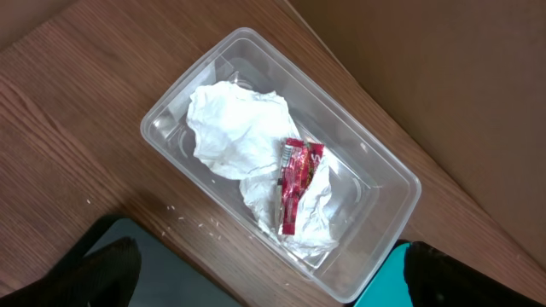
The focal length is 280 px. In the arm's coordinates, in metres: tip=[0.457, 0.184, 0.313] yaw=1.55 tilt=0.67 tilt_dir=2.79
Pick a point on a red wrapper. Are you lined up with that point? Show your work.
Red wrapper: pixel (302, 153)
Where the gripper would land if lowered vertically: (217, 213)
Error right in the image ≈ 0.113 m
Error up in the image ≈ 0.086 m
Image right, in the arm's axes = (cos(yaw), sin(yaw)) = (cos(1.55), sin(1.55)) = (0.021, 1.000)
Image up, in the arm's axes = (-sin(yaw), cos(yaw)) = (-1.000, 0.021)
Move = error right × image right + error up × image up = 0.113 × (0.021, 1.000) + 0.086 × (-1.000, 0.021) = (-0.084, 0.115) m
Goal = tip + move = (0.457, 0.184) + (-0.084, 0.115) = (0.373, 0.299) m
Length of the move = √((-0.084)² + 0.115²) = 0.142 m
Lined up (within 0.02 m)? 0.142 ≥ 0.02, so no
